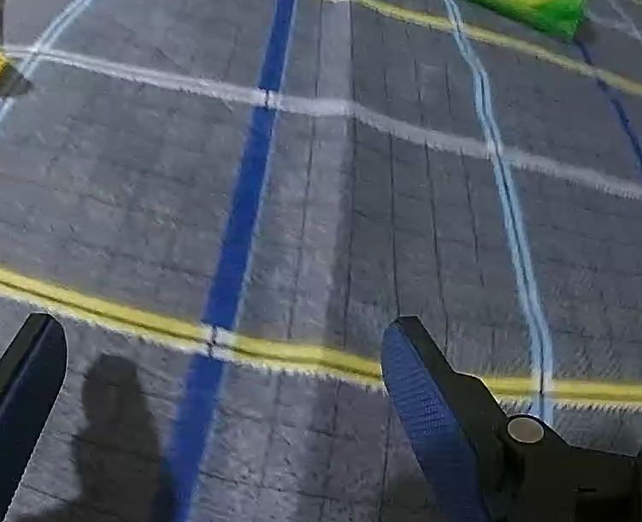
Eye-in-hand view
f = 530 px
Distance of the surface at x=590, y=219 from the lens? Roughly is fine.
210 mm
What depth would a depth sensor at the camera report for the surface at x=2, y=23? Roughly is fine.
202 mm
The surface at x=297, y=468 nearer to the lens than the surface at x=198, y=97? Write 1 for yes and 0 for no.
1
How far is it from the surface at x=2, y=23 over to the surface at x=432, y=11? Roughly is fine.
243 mm
